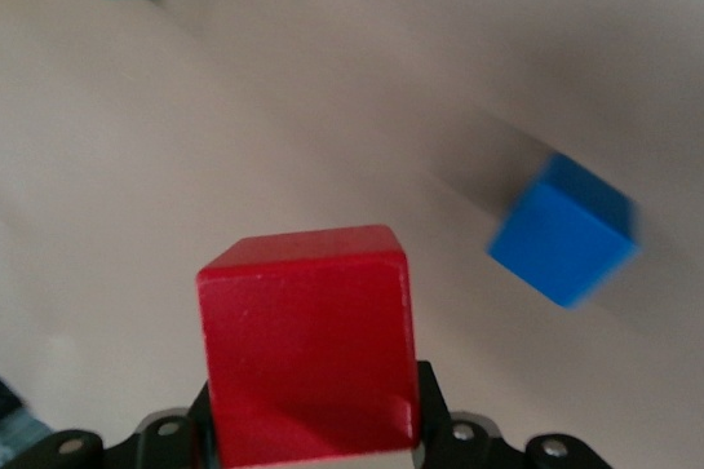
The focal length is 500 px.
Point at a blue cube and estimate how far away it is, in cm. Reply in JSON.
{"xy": [563, 239], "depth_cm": 23.2}
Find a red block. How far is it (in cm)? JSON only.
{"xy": [305, 312], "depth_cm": 11.9}
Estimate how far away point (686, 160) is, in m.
0.240
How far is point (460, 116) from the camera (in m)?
0.281
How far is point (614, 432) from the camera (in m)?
0.316
